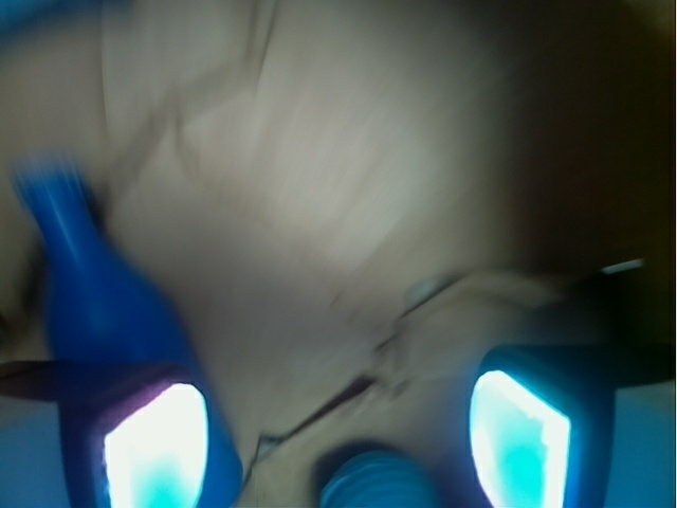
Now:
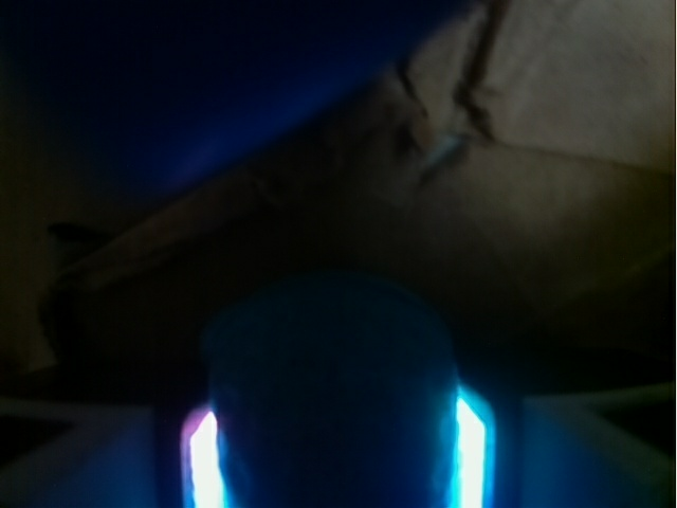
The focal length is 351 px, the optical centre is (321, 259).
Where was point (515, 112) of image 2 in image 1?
[420, 373]
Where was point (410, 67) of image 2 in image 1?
[384, 369]
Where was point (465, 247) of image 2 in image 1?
[418, 418]
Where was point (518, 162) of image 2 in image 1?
[427, 386]
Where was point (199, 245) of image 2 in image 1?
[321, 436]
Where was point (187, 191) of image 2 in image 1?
[318, 418]
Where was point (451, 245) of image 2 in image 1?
[412, 418]
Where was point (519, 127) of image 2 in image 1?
[423, 376]
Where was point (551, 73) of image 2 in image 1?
[428, 359]
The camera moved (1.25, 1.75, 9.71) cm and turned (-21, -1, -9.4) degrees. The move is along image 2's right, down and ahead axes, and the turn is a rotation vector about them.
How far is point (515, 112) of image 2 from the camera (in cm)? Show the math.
In image 1: (420, 373)
Lens distortion: too large to triangulate
Depth ~ 4.2 cm
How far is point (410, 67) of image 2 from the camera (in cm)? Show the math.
In image 1: (384, 369)
Lens distortion: small
Corrected for the turn = (384, 369) rotated by (21, 1, 9.4) degrees = (379, 246)
Disparity in y = 246 - 67 = 179 px
Pixels from centre = 246 - 259 = -13 px
Depth = (focal length * move down - pixels from centre * move ahead) / disparity = (351 * 1.75 - (-13) * 9.71) / 179 = (614.25 - (-126.23)) / 179 = 740.48 / 179 = 4.1 cm
